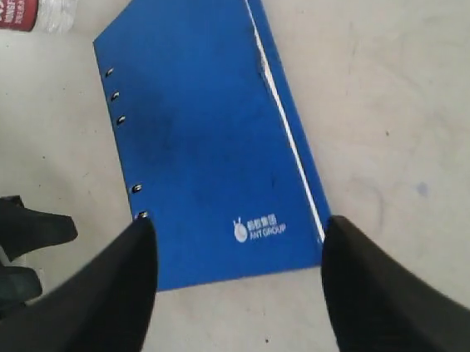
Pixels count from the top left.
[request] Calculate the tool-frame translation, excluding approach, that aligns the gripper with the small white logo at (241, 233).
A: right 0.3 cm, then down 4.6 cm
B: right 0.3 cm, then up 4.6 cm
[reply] A
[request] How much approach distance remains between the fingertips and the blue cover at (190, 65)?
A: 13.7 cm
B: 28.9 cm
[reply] A
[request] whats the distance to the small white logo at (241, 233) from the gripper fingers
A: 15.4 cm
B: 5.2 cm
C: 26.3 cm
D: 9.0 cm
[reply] D
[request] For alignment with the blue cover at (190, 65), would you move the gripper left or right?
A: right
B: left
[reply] B
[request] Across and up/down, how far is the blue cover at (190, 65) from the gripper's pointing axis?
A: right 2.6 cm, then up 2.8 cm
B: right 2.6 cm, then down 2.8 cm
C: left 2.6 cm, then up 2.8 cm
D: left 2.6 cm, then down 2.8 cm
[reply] C
